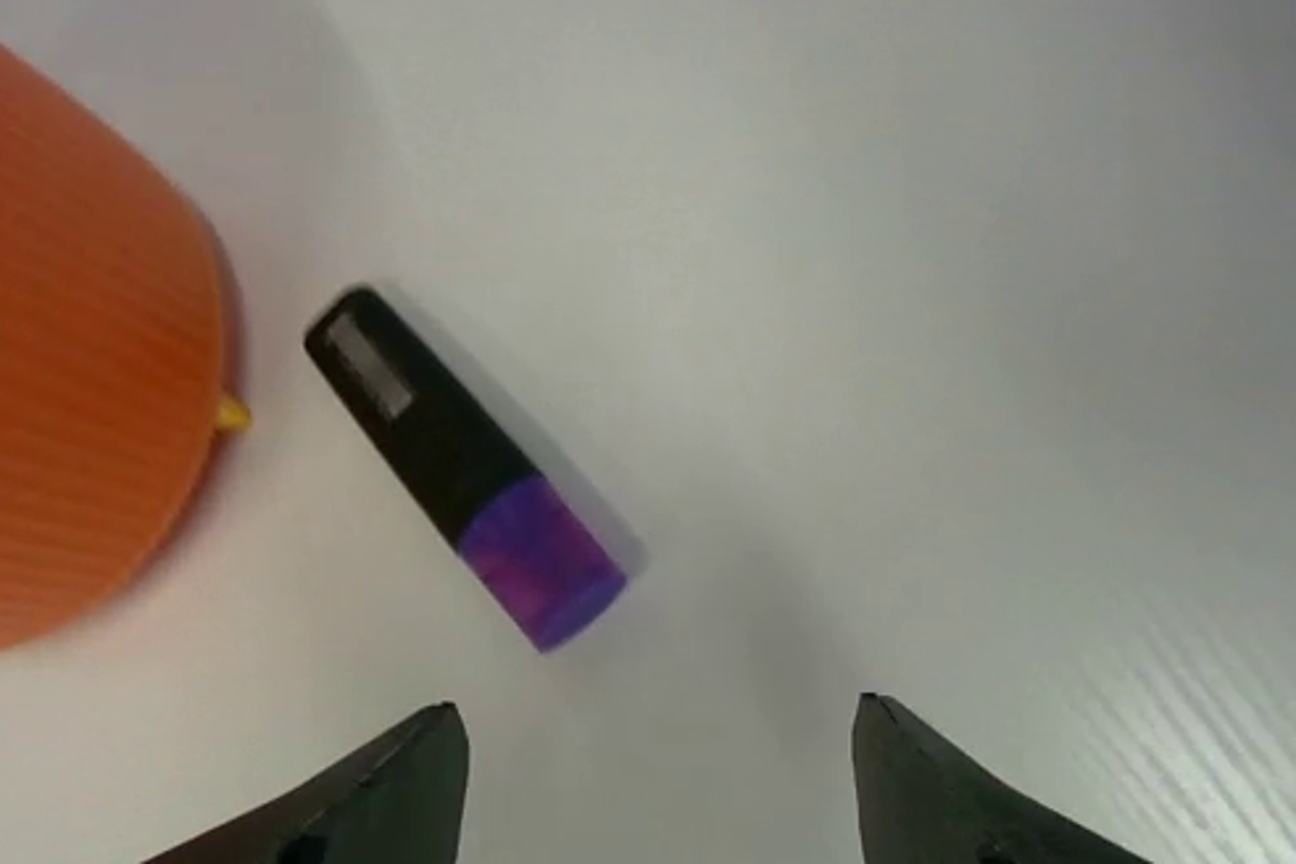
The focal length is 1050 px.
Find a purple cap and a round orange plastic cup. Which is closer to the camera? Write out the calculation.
Purple cap: pixel (528, 549), depth ≈ 22.8 cm
Round orange plastic cup: pixel (25, 459), depth ≈ 20.5 cm
Comparison: 20.5 < 22.8
Closer: round orange plastic cup
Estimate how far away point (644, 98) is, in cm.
25.4
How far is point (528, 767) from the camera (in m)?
0.237
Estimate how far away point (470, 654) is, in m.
0.244
